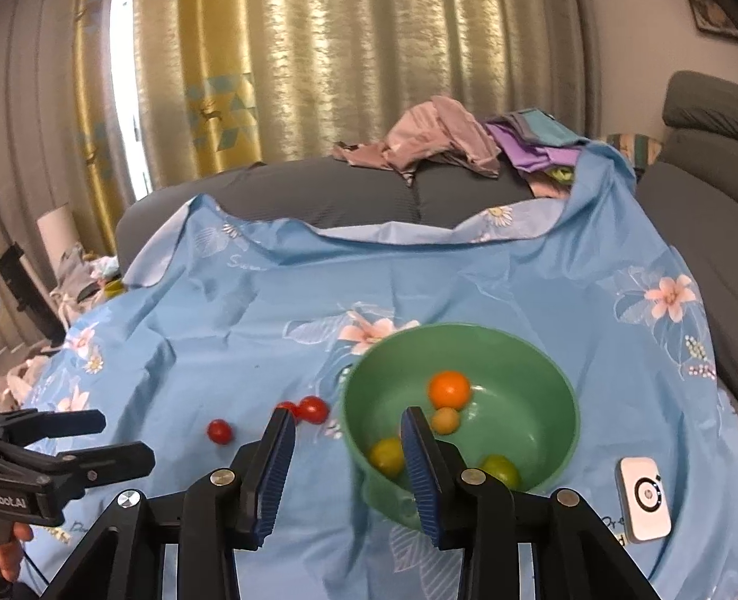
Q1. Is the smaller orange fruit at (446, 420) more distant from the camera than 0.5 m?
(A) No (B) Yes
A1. (A) No

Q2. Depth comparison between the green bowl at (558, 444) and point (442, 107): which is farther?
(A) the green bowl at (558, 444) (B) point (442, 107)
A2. (B) point (442, 107)

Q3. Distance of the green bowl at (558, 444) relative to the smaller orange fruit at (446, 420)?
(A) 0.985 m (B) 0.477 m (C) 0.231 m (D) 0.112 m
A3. (D) 0.112 m

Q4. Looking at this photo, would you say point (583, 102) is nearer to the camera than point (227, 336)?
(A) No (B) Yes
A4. (A) No

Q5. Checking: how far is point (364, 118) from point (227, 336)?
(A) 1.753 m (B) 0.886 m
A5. (B) 0.886 m

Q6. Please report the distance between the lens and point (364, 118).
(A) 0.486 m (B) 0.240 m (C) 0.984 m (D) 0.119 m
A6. (C) 0.984 m

